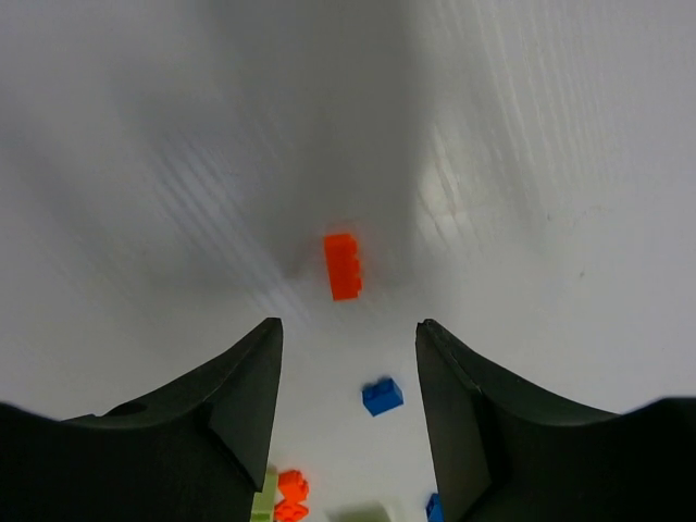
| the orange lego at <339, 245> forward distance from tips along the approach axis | 24 millimetres |
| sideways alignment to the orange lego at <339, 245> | 3 millimetres left |
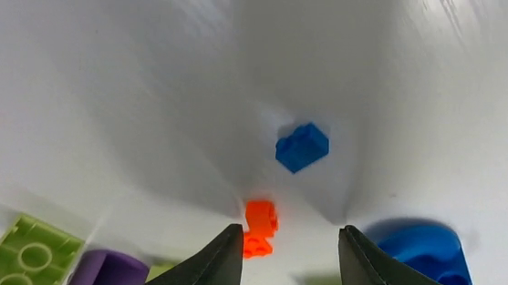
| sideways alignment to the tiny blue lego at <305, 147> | 6 millimetres right |
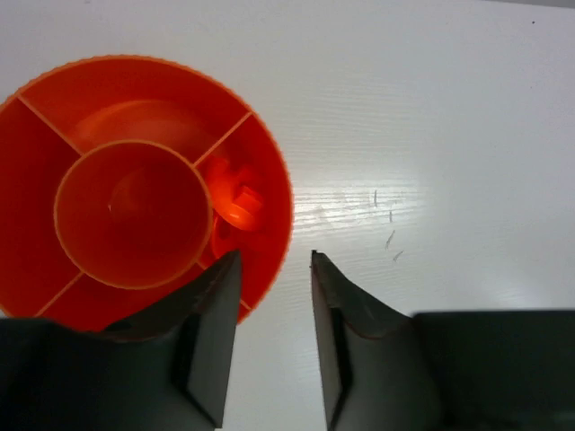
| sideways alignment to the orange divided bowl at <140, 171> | 91 millimetres left |
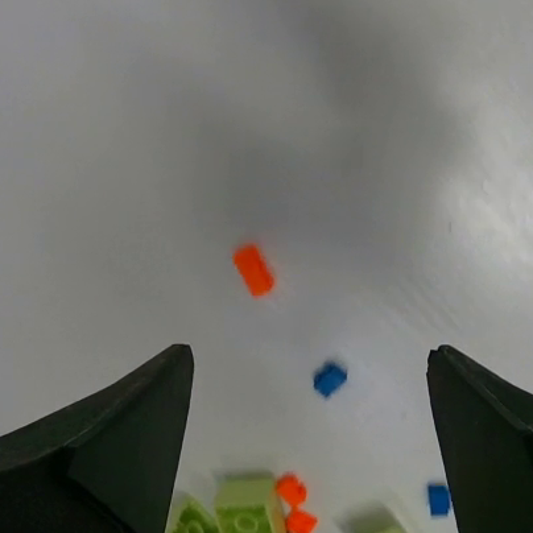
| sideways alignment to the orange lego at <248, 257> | 30 millimetres left |
